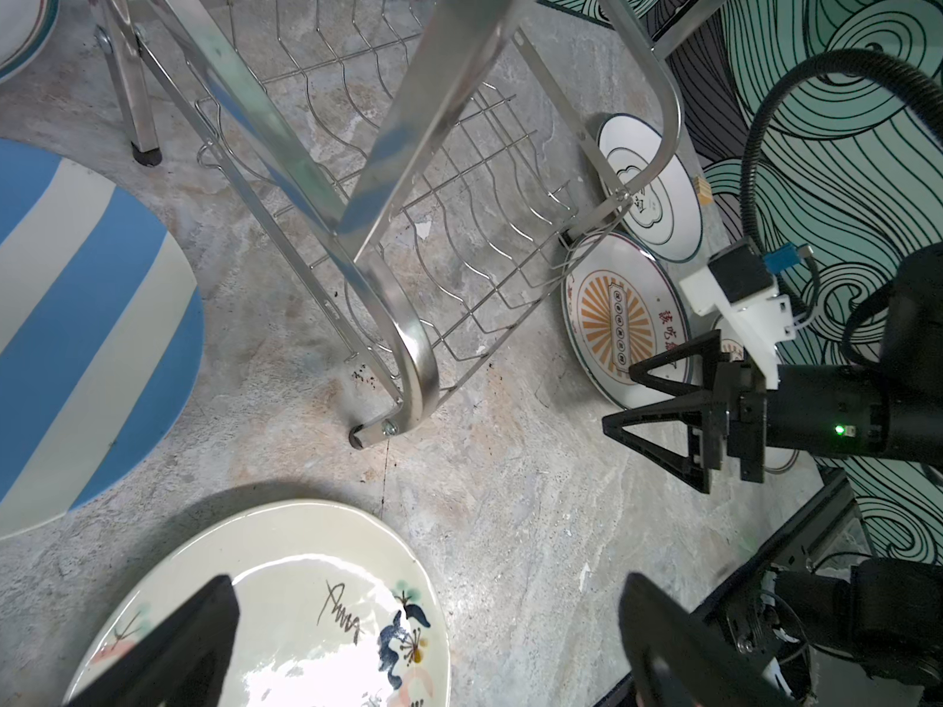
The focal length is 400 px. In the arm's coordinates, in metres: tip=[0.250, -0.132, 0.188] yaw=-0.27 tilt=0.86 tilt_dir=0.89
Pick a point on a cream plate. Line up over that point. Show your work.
Cream plate: pixel (299, 588)
Where the gripper would land: (304, 536)
Gap right in the picture ≈ 0.000 m
Gap up in the picture ≈ -0.028 m
Picture right, in the arm's axes = (cos(yaw), sin(yaw)) = (cos(-0.27), sin(-0.27)) = (0.964, -0.267)
Picture up, in the arm's axes = (-sin(yaw), cos(yaw)) = (0.267, 0.964)
Move = gap right · picture right + gap up · picture up = 0.000 · (0.964, -0.267) + (-0.028) · (0.267, 0.964) = (-0.007, -0.027) m
Target = tip + move = (0.250, -0.132) + (-0.007, -0.027) = (0.243, -0.159) m
Length of the move = √((-0.007)² + (-0.027)²) = 0.028 m
Lined up before moving (within 0.02 m)? 0.028 ≥ 0.02, so no
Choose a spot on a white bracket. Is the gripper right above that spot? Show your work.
White bracket: pixel (740, 306)
Where the gripper would land: (304, 536)
Gap right in the picture ≈ 0.247 m
Gap up in the picture ≈ 0.133 m
Picture right, in the arm's axes = (cos(yaw), sin(yaw)) = (cos(-0.27), sin(-0.27)) = (0.964, -0.267)
Picture up, in the arm's axes = (-sin(yaw), cos(yaw)) = (0.267, 0.964)
Move = gap right · picture right + gap up · picture up = 0.247 · (0.964, -0.267) + 0.133 · (0.267, 0.964) = (0.274, 0.062) m
Target = tip + move = (0.250, -0.132) + (0.274, 0.062) = (0.524, -0.070) m
Length of the move = √(0.274² + 0.062²) = 0.281 m
Lined up (within 0.02 m)? 0.281 ≥ 0.02, so no
